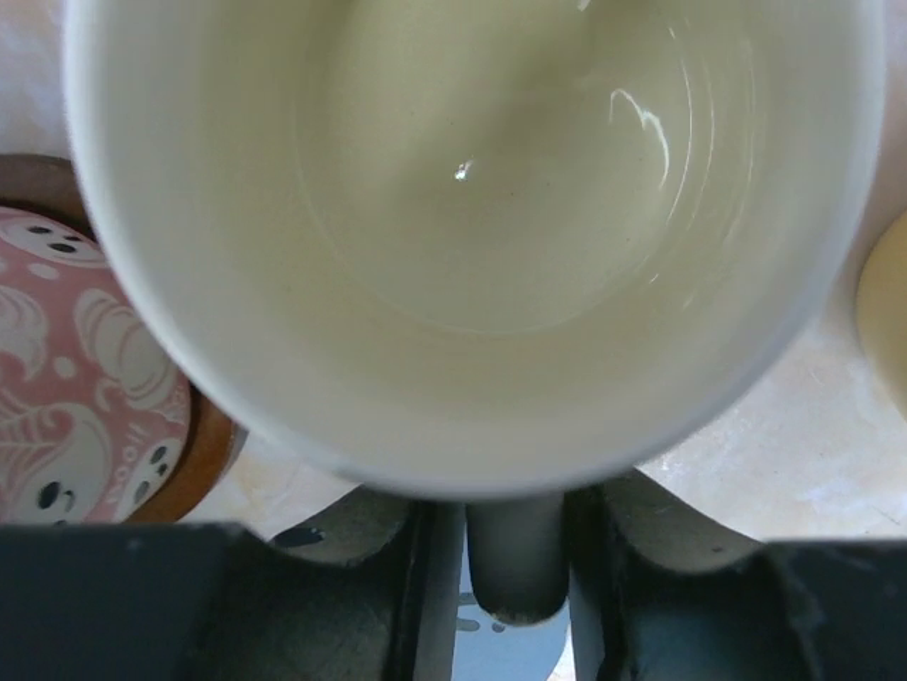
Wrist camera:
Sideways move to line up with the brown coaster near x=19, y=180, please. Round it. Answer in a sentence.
The lateral move that lines the hand up with the brown coaster near x=19, y=180 is 12 centimeters to the left.

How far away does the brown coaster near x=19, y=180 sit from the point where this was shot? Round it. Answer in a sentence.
The camera's distance to the brown coaster near x=19, y=180 comes out to 15 centimeters.

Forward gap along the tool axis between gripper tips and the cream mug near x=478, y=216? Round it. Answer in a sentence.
The forward offset of the cream mug near x=478, y=216 from the gripper's fingertips along the gripper's axis is 3 centimeters.

